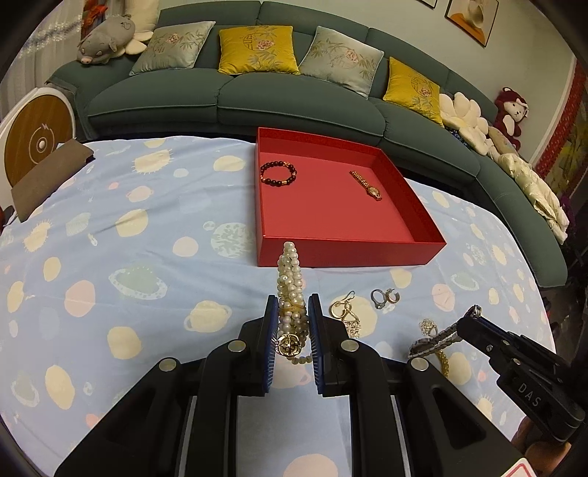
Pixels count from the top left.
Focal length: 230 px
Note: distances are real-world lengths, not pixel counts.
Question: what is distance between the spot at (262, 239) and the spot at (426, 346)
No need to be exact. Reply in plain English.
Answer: Straight-line distance, the spot at (262, 239) to the spot at (426, 346): 7 inches.

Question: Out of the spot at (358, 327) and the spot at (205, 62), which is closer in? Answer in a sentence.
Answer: In this photo, of the spot at (358, 327) and the spot at (205, 62), the one closer to the camera is the spot at (358, 327).

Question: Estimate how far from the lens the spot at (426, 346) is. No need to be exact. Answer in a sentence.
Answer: In camera coordinates, the spot at (426, 346) has a depth of 7 inches.

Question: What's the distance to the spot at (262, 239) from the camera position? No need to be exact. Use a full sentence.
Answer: The camera's distance to the spot at (262, 239) comes out to 8 inches.

